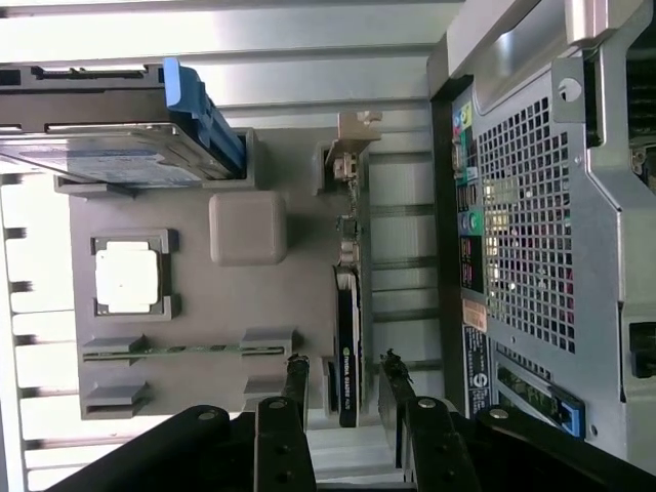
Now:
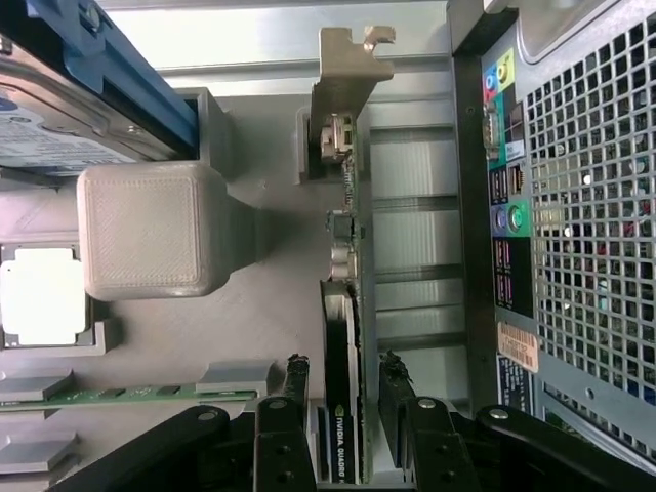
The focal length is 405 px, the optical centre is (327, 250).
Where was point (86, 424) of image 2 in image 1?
[157, 372]
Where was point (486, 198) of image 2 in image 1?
[455, 207]
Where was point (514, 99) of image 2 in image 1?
[471, 137]
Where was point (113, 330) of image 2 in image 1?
[175, 303]
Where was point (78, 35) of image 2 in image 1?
[205, 120]
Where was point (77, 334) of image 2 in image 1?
[151, 305]
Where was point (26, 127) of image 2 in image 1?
[148, 162]
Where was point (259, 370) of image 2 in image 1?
[285, 333]
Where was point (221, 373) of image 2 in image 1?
[256, 336]
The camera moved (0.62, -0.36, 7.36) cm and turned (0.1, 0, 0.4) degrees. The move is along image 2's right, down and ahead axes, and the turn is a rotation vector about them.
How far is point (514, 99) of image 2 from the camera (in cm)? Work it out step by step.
In image 1: (471, 137)
Lens distortion: small
With the camera's turn undone = (471, 137) rotated by (-0.1, 0, -0.4) degrees = (470, 137)
Parallax in x = 470 − 514 = -44 px
Pixels from centre = 470 − 327 = 143 px
Depth = (focal length × move right − pixels from centre × move ahead) / parallax = (405 × 0.62 − 143 × 7.36) / (-44) = (251.1 − 1052.48) / (-44) = -801.38 / (-44) = 18.2 cm
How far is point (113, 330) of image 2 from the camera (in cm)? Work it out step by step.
In image 1: (175, 303)
Lens distortion: small
With the camera's turn undone = (175, 303) rotated by (-0.1, 0, -0.4) degrees = (175, 305)
Parallax in x = 175 − 113 = 62 px
Pixels from centre = 175 − 327 = -152 px
Depth = (focal length × move right − pixels from centre × move ahead) / parallax = (405 × 0.62 − (-152) × 7.36) / 62 = (251.1 − (-1118.72)) / 62 = 1369.82 / 62 = 22.1 cm
